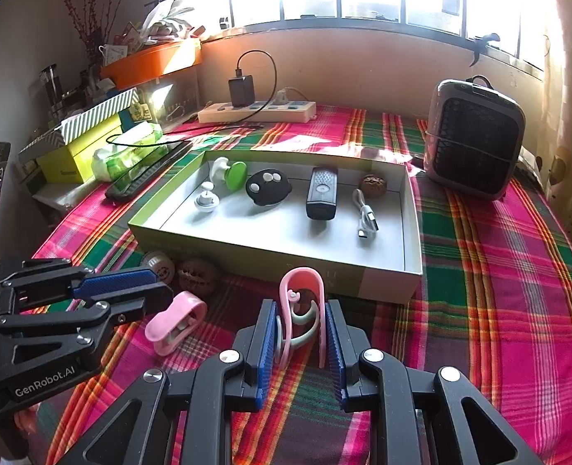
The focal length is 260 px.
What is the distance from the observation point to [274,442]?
10.7 centimetres

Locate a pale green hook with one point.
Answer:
(303, 341)

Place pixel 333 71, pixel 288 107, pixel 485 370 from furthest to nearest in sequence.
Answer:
pixel 333 71 > pixel 288 107 > pixel 485 370

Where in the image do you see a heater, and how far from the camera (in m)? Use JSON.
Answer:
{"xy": [475, 140], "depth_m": 0.207}

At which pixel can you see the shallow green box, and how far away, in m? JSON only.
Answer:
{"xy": [257, 255], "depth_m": 0.171}

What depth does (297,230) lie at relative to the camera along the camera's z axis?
0.230 m

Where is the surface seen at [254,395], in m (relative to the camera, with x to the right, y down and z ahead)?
(-0.010, 0.049, 0.066)

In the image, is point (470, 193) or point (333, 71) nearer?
point (470, 193)

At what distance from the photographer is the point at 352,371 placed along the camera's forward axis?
0.070 meters

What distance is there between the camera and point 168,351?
14.8 cm

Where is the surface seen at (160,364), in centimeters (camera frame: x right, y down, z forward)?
(-8.9, 9.1, 14.5)

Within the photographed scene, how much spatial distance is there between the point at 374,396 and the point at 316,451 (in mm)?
82

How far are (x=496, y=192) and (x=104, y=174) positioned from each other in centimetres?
57.2

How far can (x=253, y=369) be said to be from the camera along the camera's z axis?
0.073 metres

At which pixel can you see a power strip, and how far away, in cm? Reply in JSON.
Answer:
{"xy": [257, 110], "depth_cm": 45.6}

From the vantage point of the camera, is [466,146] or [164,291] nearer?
[164,291]

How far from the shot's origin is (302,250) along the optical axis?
212mm

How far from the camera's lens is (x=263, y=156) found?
0.284 meters

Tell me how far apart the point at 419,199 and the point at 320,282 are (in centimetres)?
19.9

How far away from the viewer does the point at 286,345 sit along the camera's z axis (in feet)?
0.343

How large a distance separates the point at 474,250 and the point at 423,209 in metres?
0.071
